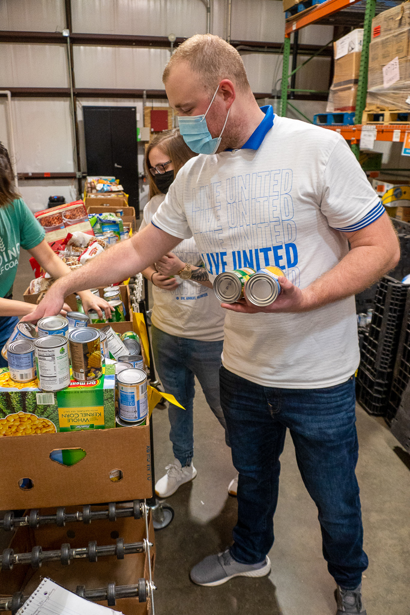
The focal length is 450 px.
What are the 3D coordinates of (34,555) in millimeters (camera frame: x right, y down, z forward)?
(-416, 605, 1090)

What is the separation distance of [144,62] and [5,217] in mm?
8457

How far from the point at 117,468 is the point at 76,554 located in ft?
0.73

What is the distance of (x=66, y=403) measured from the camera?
1.10 metres

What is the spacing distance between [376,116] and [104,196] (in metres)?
3.16

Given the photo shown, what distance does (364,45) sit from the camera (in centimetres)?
426

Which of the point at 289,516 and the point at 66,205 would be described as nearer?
the point at 289,516

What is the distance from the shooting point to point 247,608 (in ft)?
5.87

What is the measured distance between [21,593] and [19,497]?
0.72ft

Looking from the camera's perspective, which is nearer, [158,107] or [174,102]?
[174,102]

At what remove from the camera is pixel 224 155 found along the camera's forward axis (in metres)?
1.35

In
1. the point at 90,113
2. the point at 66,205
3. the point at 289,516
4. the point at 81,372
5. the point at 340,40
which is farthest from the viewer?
the point at 90,113

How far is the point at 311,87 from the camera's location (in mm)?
9422

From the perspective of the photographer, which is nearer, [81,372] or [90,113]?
[81,372]

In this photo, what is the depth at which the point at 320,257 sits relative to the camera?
1277mm

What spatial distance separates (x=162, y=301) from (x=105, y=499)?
1.05 meters

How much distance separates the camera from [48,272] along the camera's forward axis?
2.27 metres

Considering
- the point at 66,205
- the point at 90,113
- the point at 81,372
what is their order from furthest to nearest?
the point at 90,113 > the point at 66,205 > the point at 81,372

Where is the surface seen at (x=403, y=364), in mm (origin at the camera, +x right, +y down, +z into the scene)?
(1284, 372, 2898)

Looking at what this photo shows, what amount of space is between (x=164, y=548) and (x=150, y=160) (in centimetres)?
179

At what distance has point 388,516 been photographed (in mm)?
2270

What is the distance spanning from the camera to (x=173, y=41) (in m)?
8.97

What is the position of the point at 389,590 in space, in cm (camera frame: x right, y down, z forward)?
(77, 119, 188)
